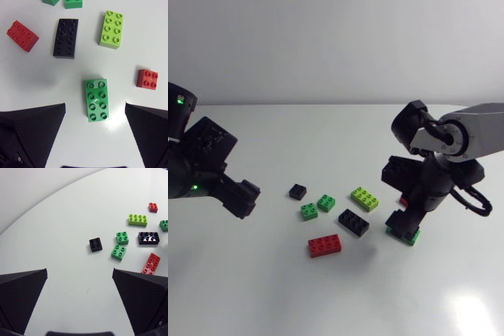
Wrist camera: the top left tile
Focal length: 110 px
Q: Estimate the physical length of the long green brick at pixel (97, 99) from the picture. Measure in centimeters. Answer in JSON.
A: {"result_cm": 6.2}
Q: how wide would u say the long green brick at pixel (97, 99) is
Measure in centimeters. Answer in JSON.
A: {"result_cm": 3.1}
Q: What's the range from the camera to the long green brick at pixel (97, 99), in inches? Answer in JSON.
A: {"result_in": 5.9}
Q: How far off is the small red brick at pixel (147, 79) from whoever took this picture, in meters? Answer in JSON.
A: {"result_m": 0.164}
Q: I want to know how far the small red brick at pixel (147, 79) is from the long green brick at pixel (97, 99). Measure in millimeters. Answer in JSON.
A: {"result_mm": 90}
